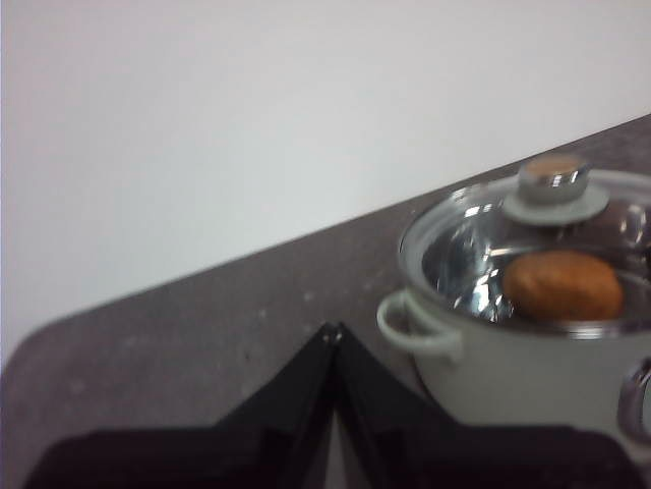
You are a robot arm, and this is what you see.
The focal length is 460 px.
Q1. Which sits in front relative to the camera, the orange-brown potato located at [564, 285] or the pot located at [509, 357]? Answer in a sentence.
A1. The pot is nearer the lens.

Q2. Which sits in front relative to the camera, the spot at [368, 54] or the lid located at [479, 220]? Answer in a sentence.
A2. The lid located at [479, 220] is nearer the lens.

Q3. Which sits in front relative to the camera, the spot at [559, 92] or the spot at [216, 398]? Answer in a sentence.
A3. The spot at [216, 398] is nearer the lens.

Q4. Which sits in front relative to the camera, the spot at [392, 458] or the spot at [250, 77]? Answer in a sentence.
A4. The spot at [392, 458] is nearer the lens.

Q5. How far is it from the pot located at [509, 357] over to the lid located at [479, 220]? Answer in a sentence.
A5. It comes to 0.184 m.

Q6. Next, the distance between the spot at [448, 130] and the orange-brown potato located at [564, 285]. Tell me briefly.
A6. Close to 0.527 m.

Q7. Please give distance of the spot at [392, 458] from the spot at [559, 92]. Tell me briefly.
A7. 0.955 m or so.

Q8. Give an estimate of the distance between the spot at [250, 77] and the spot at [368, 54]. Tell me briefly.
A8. Around 0.191 m.

